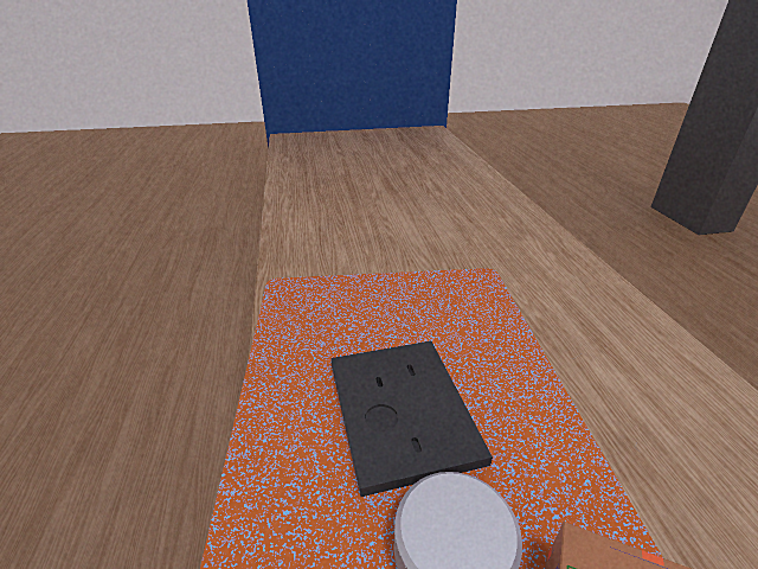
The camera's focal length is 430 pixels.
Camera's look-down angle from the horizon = 34 degrees
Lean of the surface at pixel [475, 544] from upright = 90 degrees
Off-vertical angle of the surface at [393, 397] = 90 degrees
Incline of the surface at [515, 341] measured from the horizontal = 0 degrees
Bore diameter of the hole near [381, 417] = 1.2 inches
